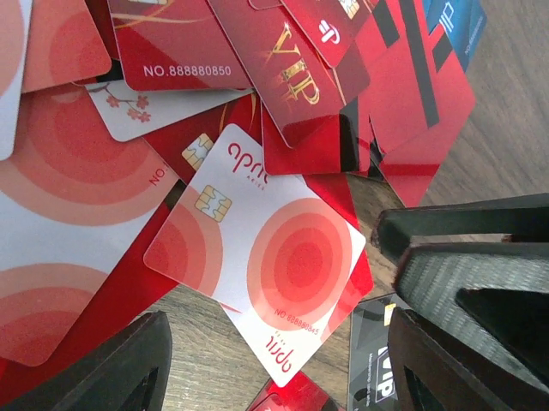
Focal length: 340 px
When handing tools across in bottom-to-top image order, which of the red credit card at [330, 23] or the white card at [130, 113] passes over first?
the white card
If you stuck a marker halfway between the red VIP card at [160, 57] and the red credit card at [330, 23], which side of the marker would the red credit card at [330, 23] be on, left or right?
right
If something were placed exactly halfway between the red credit card at [330, 23] and the red VIP card at [160, 57], would it appear to the left of the red credit card at [330, 23]?
yes
To tow the white card at [130, 113] closer to the centre of the photo, which side of it should the rope be tied to, right or left?
right
If the white card at [130, 113] were pushed sideways toward the image's nearest edge, would it go left or right?
left
